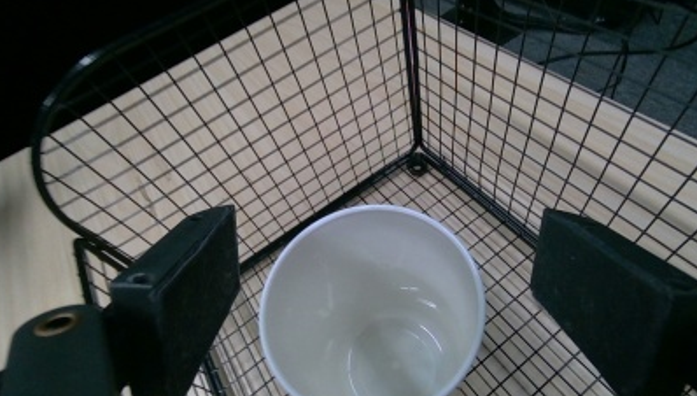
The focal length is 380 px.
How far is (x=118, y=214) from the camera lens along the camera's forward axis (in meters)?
0.323

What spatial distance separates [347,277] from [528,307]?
115mm

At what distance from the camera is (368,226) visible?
150 mm

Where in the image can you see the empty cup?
(375, 307)

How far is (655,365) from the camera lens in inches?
2.38

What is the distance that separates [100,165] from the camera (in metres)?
0.366

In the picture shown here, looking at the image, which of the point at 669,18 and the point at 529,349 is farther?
the point at 669,18

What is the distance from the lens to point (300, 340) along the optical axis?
148 mm

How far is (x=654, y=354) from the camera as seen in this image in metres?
0.060

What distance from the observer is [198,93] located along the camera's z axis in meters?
0.405

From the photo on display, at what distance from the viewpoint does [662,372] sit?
6.1cm

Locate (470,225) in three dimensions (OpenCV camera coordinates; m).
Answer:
(0.081, 0.018, 0.252)

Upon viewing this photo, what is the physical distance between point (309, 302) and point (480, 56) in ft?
0.943

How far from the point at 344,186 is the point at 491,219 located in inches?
4.22

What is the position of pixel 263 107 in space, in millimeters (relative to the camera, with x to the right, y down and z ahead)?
(-82, -87, 368)

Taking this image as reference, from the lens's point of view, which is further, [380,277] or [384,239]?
[380,277]

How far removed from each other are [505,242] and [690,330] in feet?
0.617

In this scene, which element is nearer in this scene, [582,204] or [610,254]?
[610,254]
